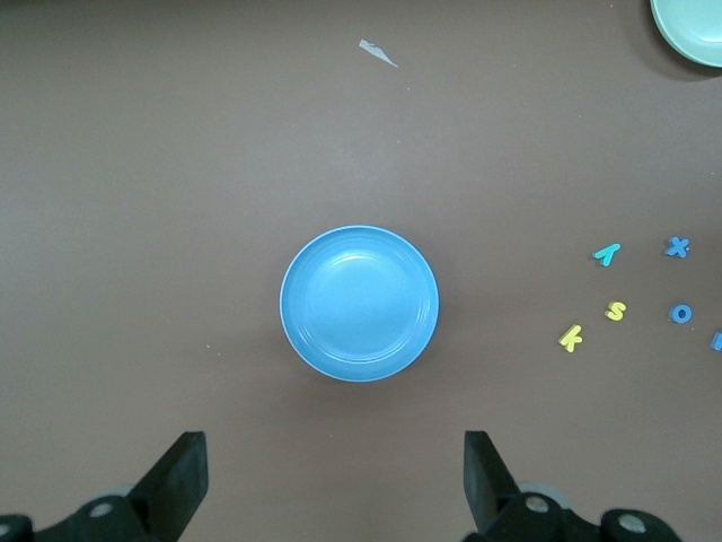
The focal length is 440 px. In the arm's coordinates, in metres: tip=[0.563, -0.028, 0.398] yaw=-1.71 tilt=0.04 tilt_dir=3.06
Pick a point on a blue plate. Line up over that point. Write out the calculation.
Blue plate: at (359, 294)
Spot straight below the gripper: (355, 283)
Gap right in the picture: about 0.004 m
Gap up in the picture: about -0.014 m
Picture right, in the arm's axes = (cos(yaw), sin(yaw)) = (cos(-1.71), sin(-1.71)) = (-0.139, -0.990)
Picture up, in the arm's axes = (-sin(yaw), cos(yaw)) = (0.990, -0.139)
Move = gap right * picture right + gap up * picture up = 0.004 * (-0.139, -0.990) + (-0.014) * (0.990, -0.139) = (-0.014, -0.002) m
New position = tip + move = (0.563, -0.028) + (-0.014, -0.002) = (0.549, -0.030) m
Distance to move = sqrt((-0.014)^2 + (-0.002)^2) = 0.014 m
Lined up before moving (within 0.02 m)? 0.014 < 0.02, so yes
